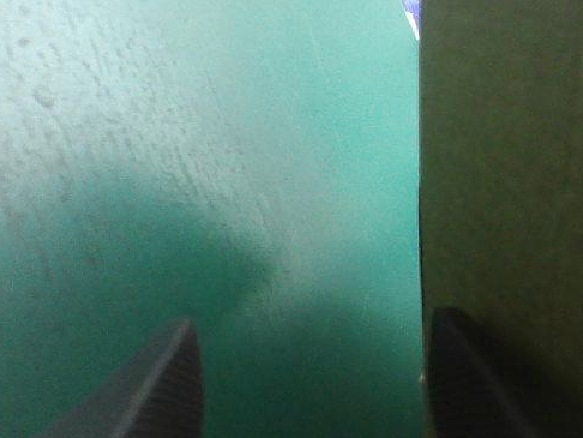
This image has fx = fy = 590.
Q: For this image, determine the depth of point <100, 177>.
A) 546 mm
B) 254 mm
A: B
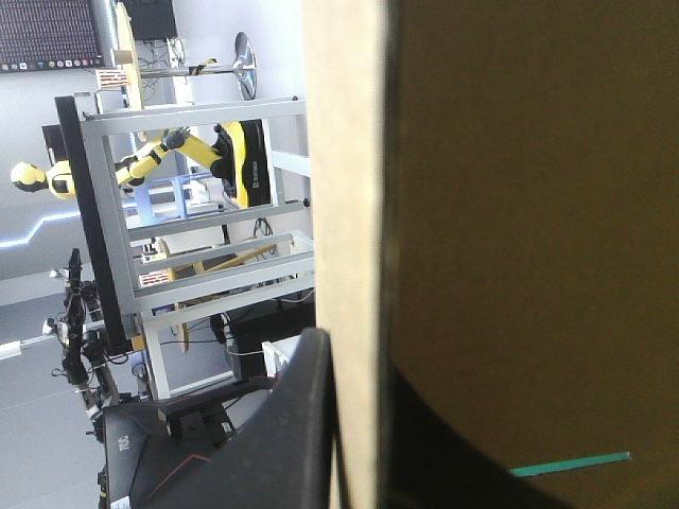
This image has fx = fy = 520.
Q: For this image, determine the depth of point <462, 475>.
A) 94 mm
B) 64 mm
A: B
